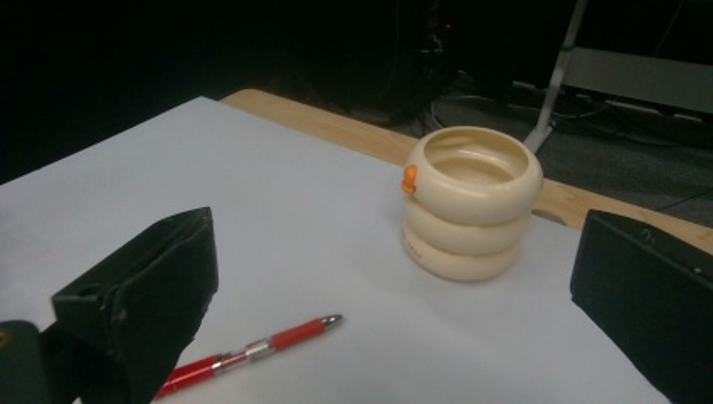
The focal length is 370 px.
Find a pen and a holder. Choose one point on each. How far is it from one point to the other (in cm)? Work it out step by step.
Pen: pixel (254, 349), depth ≈ 25.9 cm
Holder: pixel (471, 202), depth ≈ 25.1 cm
Gap across the image ≈ 18.4 cm
Depth gap = 25.9 - 25.1 = 0.8 cm
Total distance = √(gap across the image² + depth gap²) = √(18.4² + 0.8²) = 18.4 cm
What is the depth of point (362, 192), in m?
0.404
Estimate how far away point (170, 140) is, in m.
0.507
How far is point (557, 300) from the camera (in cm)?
29.0
